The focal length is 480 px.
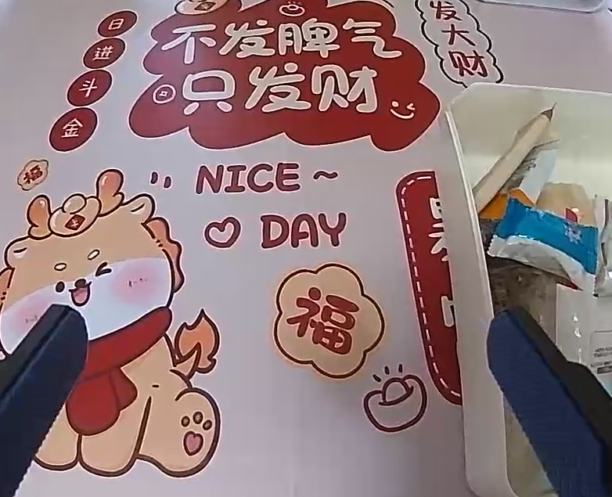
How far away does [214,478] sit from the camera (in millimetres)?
295

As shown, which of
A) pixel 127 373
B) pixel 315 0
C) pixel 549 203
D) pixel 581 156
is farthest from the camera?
pixel 315 0

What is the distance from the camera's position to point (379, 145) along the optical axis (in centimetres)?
44.3

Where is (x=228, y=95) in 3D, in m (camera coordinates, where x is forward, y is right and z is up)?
(0.481, -0.081, 0.158)

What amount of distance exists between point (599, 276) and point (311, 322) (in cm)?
23.6

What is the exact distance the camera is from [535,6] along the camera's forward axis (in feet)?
1.91

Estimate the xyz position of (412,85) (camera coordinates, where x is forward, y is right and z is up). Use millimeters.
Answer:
(489, 117, 172)

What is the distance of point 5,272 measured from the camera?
37.0 cm

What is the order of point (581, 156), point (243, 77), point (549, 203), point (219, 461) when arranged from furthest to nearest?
1. point (243, 77)
2. point (581, 156)
3. point (549, 203)
4. point (219, 461)

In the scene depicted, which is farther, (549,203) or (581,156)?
(581,156)

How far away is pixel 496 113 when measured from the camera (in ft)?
1.25

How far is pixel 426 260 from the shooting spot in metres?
0.38

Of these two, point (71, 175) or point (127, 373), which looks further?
point (71, 175)

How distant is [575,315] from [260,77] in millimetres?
393

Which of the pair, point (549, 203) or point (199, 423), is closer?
point (199, 423)

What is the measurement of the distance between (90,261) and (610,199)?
48.3cm

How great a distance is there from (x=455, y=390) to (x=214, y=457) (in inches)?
6.80

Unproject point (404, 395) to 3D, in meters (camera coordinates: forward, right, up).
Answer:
(0.326, 0.069, -0.105)

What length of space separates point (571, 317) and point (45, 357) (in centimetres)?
26.9

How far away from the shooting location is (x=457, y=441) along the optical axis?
30.7 cm

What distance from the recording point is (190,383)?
1.080ft

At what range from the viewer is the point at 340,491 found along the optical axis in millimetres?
292

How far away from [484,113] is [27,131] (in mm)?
470
